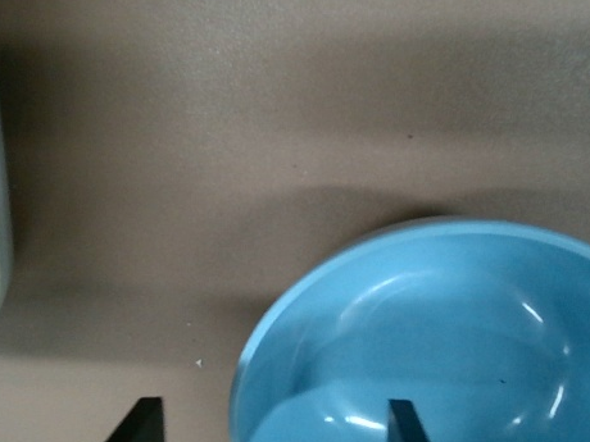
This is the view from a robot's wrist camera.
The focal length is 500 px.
1. For the next grasp on the blue bowl at column 493, row 360, shift left or shift right?
right
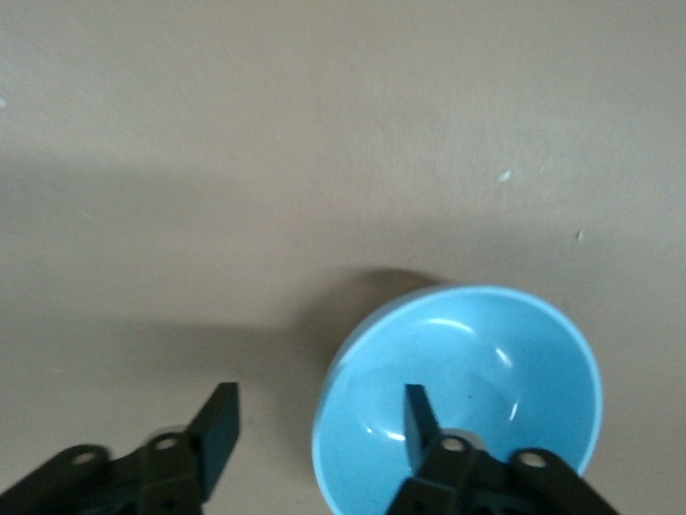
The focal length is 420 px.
2. For the next grasp on the blue bowl at column 504, row 354, shift left or shift right?
right
